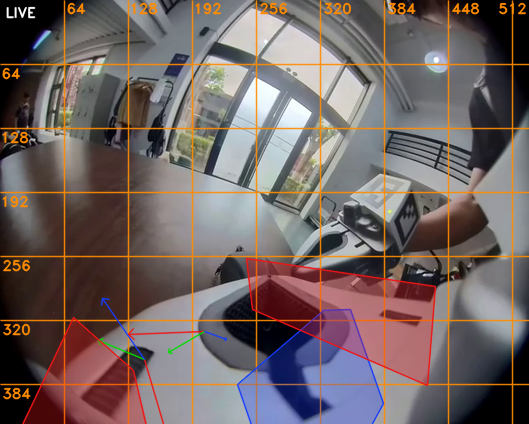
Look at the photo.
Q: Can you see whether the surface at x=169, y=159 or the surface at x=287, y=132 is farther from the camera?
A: Of the surface at x=169, y=159 and the surface at x=287, y=132, the more distant from the viewpoint is the surface at x=287, y=132.
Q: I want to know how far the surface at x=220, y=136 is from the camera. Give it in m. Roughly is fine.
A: Measured from the camera, the surface at x=220, y=136 is 2.1 m away.
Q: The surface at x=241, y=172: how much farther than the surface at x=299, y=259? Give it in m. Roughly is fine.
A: Depth-wise, the surface at x=241, y=172 exceeds the surface at x=299, y=259 by 2.4 m.
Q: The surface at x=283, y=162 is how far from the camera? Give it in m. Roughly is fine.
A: The range from the camera to the surface at x=283, y=162 is 2.7 m.
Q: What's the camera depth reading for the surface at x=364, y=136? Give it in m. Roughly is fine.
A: From the lens, the surface at x=364, y=136 is about 2.4 m away.
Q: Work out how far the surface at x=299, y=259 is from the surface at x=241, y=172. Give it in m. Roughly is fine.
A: As the crow flies, the surface at x=299, y=259 to the surface at x=241, y=172 is 2.7 m.
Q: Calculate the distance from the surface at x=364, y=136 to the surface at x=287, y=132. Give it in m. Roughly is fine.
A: A string stretched from the surface at x=364, y=136 to the surface at x=287, y=132 would measure 2.0 m.
